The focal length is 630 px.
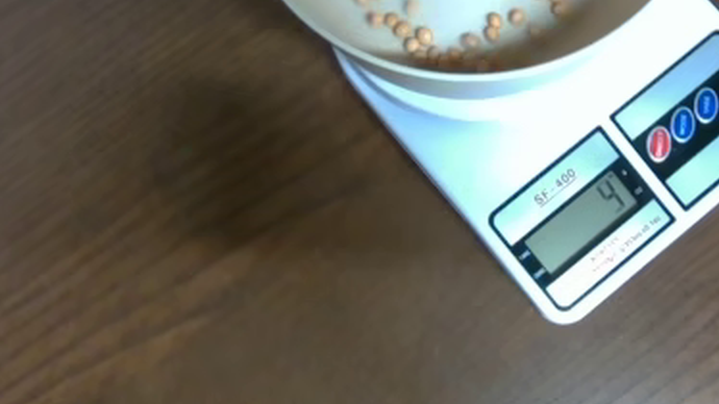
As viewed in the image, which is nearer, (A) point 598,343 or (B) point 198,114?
(A) point 598,343

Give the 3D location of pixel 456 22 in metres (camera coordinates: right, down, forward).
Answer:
(0.044, -0.079, 0.279)

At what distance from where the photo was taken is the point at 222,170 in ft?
1.07

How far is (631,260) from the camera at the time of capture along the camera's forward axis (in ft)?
0.89

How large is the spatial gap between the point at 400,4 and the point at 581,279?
14.7 cm

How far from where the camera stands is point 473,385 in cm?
28.3

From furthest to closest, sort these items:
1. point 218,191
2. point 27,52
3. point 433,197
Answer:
point 27,52 > point 218,191 > point 433,197

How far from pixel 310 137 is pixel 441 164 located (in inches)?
2.86

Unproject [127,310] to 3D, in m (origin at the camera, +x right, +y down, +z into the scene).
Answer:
(-0.112, 0.054, 0.321)

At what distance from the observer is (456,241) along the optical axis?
298 mm

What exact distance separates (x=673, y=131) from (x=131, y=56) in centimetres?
27.5

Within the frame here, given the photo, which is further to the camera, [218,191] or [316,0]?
[218,191]

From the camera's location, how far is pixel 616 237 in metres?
0.27

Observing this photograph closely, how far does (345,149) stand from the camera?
318mm

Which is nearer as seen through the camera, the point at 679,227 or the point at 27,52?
the point at 679,227

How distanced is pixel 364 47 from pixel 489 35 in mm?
54

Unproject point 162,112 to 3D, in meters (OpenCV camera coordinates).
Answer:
(-0.099, -0.045, 0.340)

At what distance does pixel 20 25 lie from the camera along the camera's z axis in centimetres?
36.5

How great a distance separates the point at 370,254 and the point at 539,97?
0.11 meters

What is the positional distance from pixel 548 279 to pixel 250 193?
0.498 feet

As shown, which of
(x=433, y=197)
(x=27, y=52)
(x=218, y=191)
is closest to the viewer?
(x=433, y=197)

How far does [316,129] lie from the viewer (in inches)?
12.71

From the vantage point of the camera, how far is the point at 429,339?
0.955 feet
